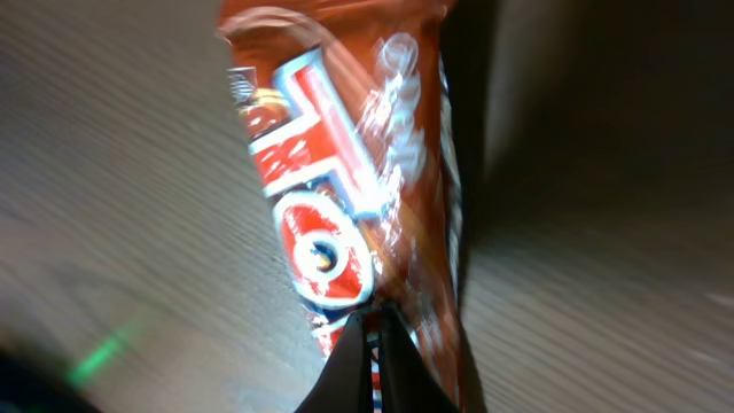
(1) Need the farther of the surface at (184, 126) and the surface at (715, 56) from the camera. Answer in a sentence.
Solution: As for the surface at (184, 126) and the surface at (715, 56), the farther away is the surface at (184, 126).
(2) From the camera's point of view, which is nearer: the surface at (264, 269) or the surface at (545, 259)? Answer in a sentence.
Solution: Of the surface at (264, 269) and the surface at (545, 259), the camera is closer to the surface at (545, 259).
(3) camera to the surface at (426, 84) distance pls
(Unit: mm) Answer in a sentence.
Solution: The surface at (426, 84) lies at roughly 71 mm from the camera.
